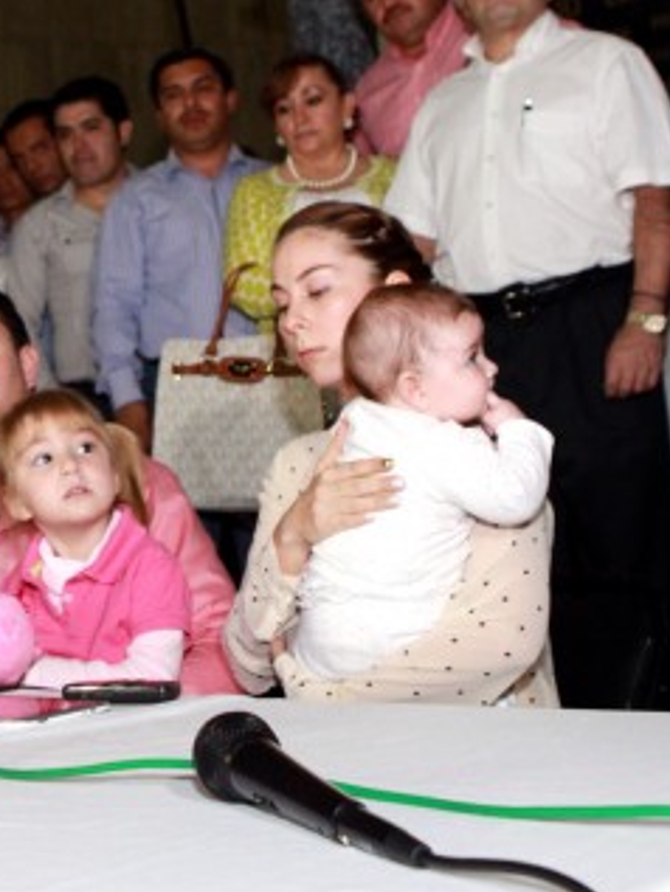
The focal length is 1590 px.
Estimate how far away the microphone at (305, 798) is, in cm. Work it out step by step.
Opposite edges: (192, 765), (434, 853)
Actual span parallel to the image plane ≈ 16.2 cm
Apparent span = √((434 − 192)² + (853 − 765)²) = 258 px
Depth = focal length × actual span / apparent span = 1590 × 16.2 / 258 = 99.8 cm
